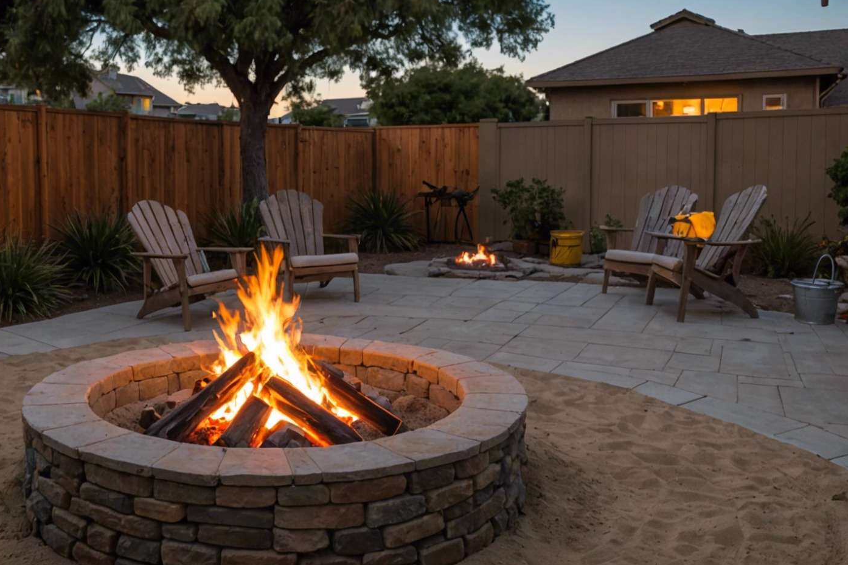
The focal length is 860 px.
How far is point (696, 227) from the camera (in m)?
6.652
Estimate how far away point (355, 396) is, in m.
3.139
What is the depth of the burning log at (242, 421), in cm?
290.0
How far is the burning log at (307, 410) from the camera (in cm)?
293.2
